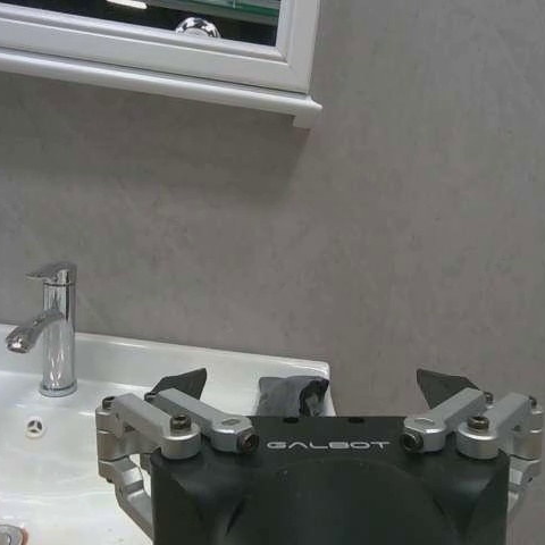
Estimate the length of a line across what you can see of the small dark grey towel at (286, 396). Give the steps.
Real size ≈ 8.9 cm
Edges: (260, 396), (324, 396)
Size in the image = 324 - 260 = 64 px
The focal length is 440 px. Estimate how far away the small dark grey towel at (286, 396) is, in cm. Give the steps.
Depth = focal length × real size / size in the image = 440 × 8.9 / 64 = 61.2 cm
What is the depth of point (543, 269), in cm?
68.3
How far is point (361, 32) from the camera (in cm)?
62.5
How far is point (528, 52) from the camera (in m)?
0.628
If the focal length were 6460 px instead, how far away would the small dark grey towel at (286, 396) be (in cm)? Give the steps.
Depth = focal length × real size / size in the image = 6460 × 8.9 / 64 = 898.3 cm
